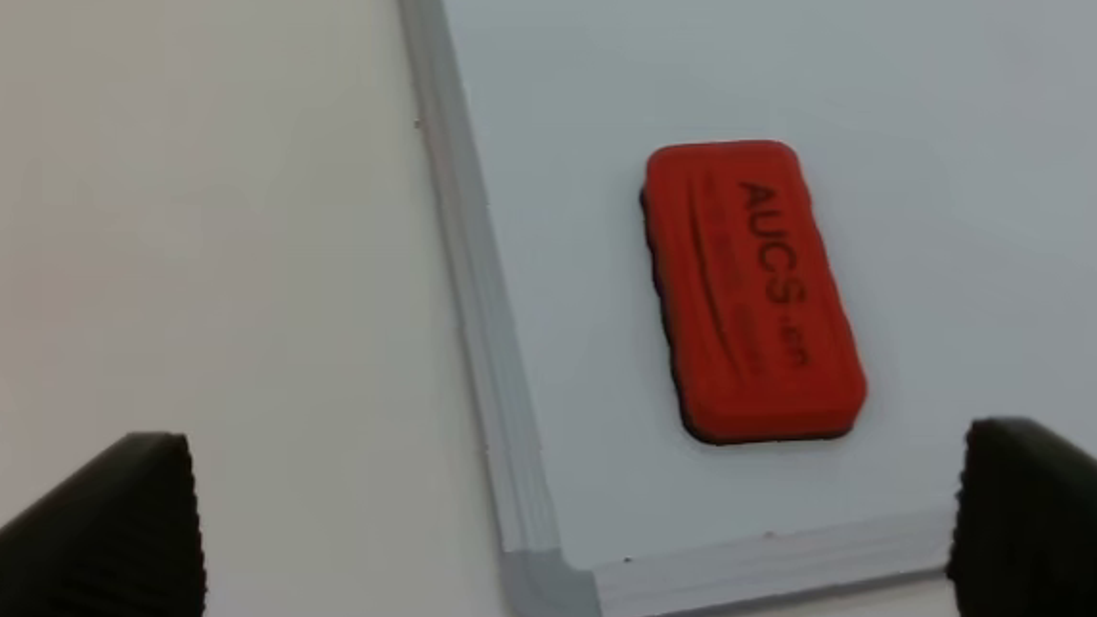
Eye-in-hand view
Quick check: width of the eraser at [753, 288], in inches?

2.4 in

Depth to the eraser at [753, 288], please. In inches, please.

15.5 in

